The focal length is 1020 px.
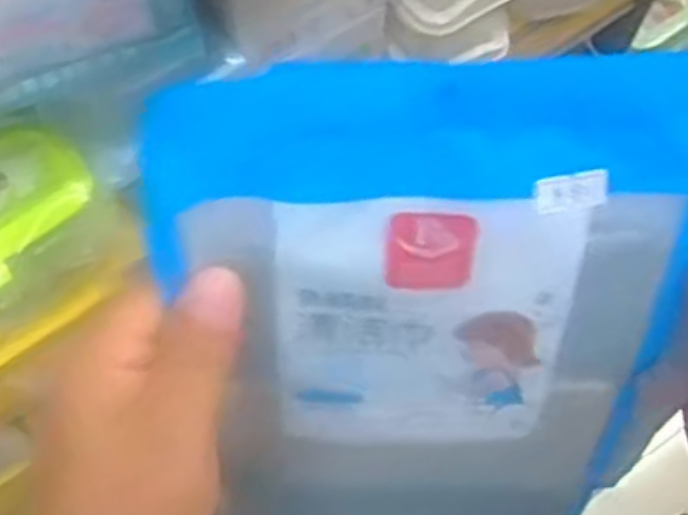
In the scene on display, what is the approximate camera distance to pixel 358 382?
355 mm

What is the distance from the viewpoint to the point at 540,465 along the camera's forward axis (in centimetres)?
40.4

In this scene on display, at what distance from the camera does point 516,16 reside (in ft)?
2.881

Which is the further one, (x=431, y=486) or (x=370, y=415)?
(x=431, y=486)

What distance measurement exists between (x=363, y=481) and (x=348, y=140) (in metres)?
0.184

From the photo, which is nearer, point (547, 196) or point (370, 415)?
point (547, 196)

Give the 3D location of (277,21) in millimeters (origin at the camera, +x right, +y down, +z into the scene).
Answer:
(-46, -163, 713)

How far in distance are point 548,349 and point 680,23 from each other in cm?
91.5

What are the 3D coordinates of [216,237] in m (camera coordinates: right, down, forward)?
(-0.038, -0.006, 0.302)

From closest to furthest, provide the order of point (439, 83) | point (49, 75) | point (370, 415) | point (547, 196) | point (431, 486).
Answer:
point (439, 83) < point (547, 196) < point (370, 415) < point (431, 486) < point (49, 75)

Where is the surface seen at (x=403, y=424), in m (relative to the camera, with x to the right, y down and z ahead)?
(0.022, 0.062, 0.373)

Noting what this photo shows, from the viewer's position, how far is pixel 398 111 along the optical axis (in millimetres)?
276

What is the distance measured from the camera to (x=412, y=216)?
0.301 metres

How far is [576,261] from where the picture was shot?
1.038ft

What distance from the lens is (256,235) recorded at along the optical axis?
0.304 metres

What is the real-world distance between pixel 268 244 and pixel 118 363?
57 millimetres

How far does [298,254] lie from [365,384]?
0.067 meters

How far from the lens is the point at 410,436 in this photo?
0.380 metres

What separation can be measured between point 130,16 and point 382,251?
0.721ft

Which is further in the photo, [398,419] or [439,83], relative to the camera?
[398,419]

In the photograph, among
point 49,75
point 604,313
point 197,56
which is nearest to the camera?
point 604,313

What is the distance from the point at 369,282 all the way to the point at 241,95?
0.080 meters

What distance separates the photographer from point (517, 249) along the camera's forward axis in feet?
1.020
